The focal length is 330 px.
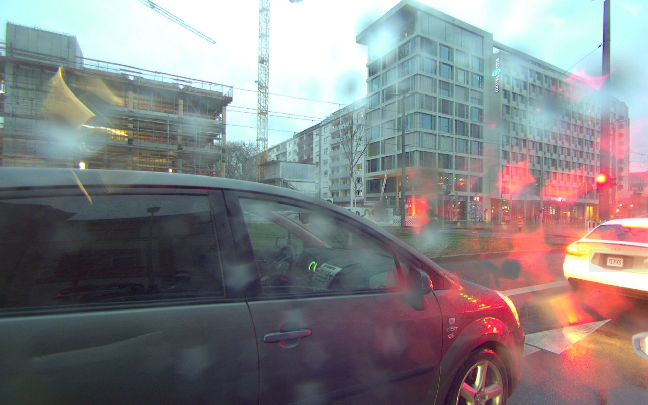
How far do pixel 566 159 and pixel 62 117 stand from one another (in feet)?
303

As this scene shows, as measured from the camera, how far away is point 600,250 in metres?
5.24

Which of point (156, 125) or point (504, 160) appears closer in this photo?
point (156, 125)

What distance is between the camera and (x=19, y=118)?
34189mm

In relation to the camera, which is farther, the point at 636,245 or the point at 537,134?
the point at 537,134

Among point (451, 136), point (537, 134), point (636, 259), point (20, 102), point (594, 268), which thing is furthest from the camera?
point (537, 134)

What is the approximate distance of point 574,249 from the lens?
560 cm

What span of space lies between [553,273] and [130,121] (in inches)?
1737

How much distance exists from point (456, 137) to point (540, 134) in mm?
24027

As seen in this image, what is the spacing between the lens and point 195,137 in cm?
4780

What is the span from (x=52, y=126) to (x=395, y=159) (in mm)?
47874

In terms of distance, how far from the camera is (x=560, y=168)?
74330 mm

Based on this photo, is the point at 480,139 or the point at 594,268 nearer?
the point at 594,268

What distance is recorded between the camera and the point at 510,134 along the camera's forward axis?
212ft

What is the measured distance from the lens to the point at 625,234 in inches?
200

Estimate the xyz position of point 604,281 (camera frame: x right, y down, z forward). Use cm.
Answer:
(429, 113, 513)

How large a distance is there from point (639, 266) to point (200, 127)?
46.7 meters

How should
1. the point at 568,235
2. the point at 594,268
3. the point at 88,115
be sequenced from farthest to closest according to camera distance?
the point at 88,115 → the point at 568,235 → the point at 594,268

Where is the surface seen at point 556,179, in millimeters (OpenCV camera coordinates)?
(51132, -5489, 73774)

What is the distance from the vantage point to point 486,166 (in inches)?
2536

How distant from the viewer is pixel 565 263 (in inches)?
223

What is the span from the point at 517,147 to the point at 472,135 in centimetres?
1161

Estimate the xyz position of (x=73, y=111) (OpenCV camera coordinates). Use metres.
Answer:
(-27.80, -9.84, 36.44)
